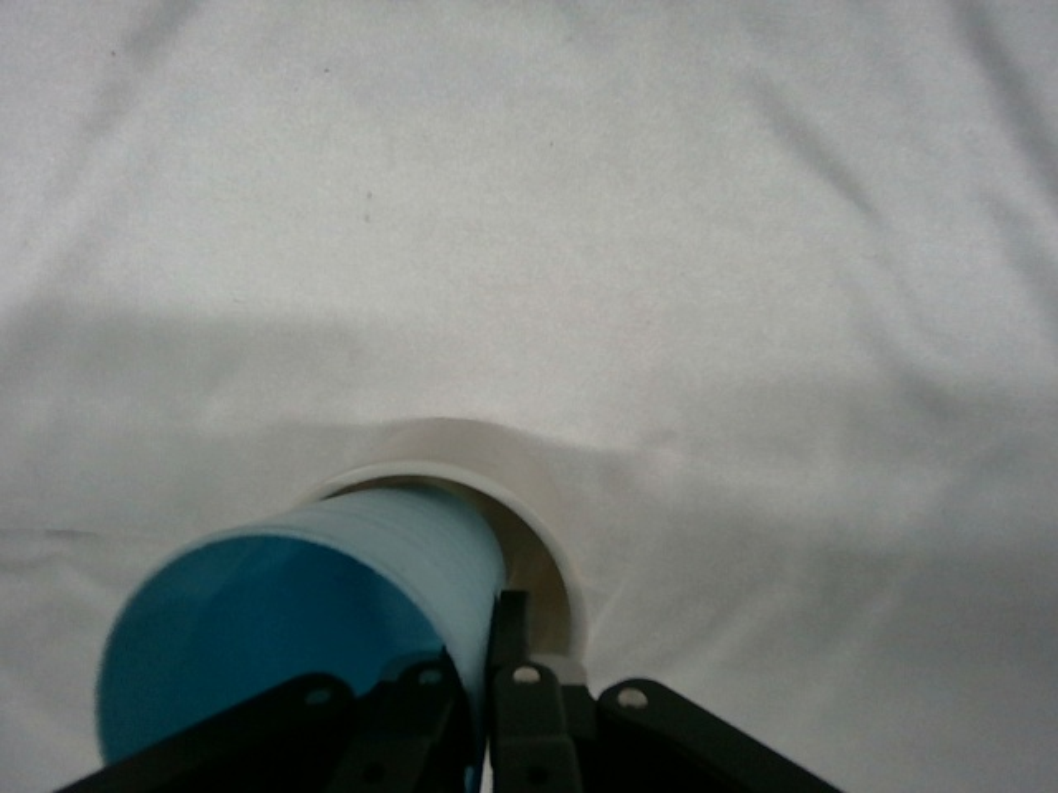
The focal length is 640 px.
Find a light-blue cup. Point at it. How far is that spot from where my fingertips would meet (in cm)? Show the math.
Where the fingertips would meet: at (494, 645), depth ≈ 16.4 cm
Light-blue cup: at (347, 585), depth ≈ 20.9 cm
Forward = object depth - fingertip depth = 20.9 - 16.4 = 4.5 cm
Right of the fingertips ≈ -5.1 cm
Down from the fingertips ≈ -0.3 cm
Straight-line distance = √(forward² + right² + down²) = √(4.5² + (-5.1)² + (-0.3)²) = 6.8 cm
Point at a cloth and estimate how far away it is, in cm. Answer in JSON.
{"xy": [724, 248], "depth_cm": 24.1}
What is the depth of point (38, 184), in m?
0.240
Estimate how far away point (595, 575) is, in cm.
26.0
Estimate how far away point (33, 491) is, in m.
0.258
